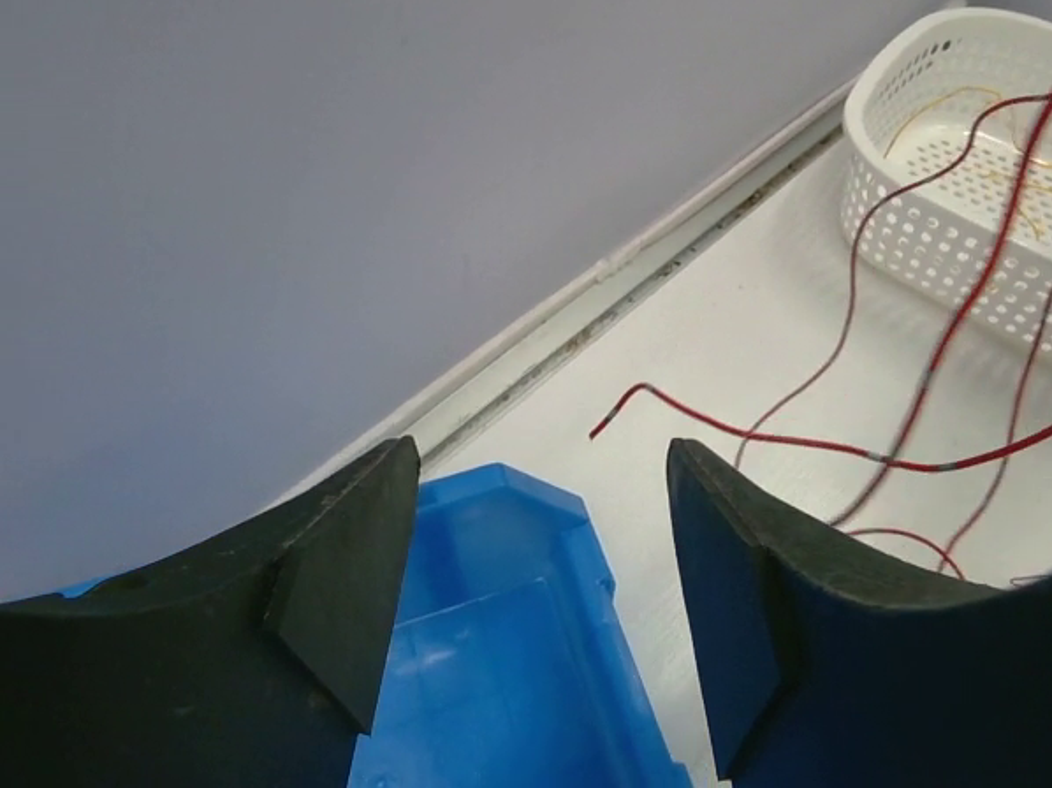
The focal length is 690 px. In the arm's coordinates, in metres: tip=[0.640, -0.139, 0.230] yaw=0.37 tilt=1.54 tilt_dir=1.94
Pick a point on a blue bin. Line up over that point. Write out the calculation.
Blue bin: at (511, 678)
Going straight down, the gripper lands at: (549, 680)
Error right in the picture ≈ -0.018 m
Error up in the picture ≈ 0.001 m
Picture right, in the arm's axes = (cos(yaw), sin(yaw)) = (cos(0.37), sin(0.37)) = (0.932, 0.362)
Picture up, in the arm's axes = (-sin(yaw), cos(yaw)) = (-0.362, 0.932)
Move = error right · picture right + error up · picture up = -0.018 · (0.932, 0.362) + 0.001 · (-0.362, 0.932) = (-0.017, -0.006) m
Target = tip + move = (0.640, -0.139) + (-0.017, -0.006) = (0.623, -0.145) m
Distance to move = √((-0.017)² + (-0.006)²) = 0.018 m
Lined up to begin with (within 0.02 m)? 0.018 < 0.02, so yes
